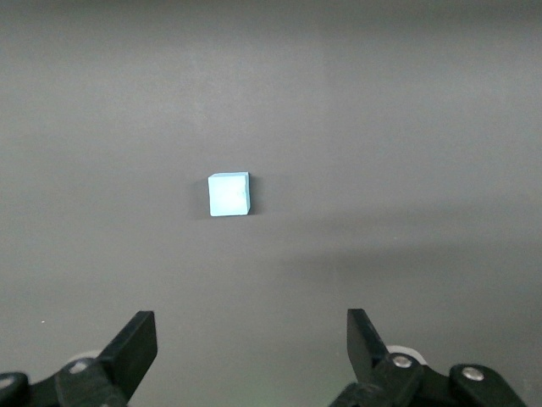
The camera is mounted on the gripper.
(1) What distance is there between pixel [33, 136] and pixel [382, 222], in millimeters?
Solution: 624 mm
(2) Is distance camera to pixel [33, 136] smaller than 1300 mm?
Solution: yep
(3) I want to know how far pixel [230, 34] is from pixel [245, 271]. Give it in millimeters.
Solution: 402 mm
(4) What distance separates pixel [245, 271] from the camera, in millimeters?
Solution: 600 mm
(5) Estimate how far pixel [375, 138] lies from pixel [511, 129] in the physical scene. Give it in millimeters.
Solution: 224 mm
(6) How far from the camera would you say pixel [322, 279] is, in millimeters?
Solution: 598 mm
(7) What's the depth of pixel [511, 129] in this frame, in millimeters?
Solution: 540 mm
